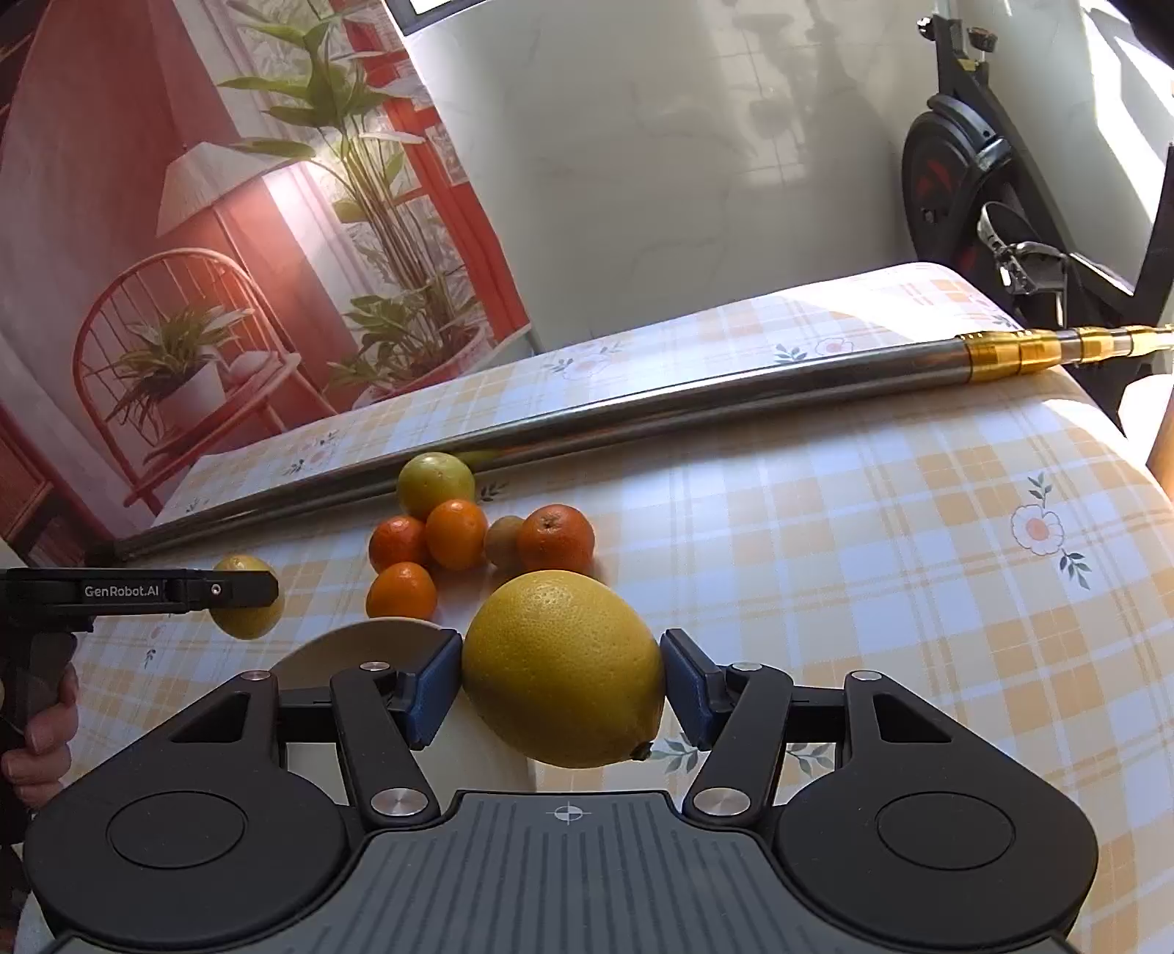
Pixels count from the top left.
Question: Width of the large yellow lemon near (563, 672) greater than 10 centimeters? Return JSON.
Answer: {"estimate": false}

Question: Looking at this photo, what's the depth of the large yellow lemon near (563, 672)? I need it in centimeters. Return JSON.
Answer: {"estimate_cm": 11.1}

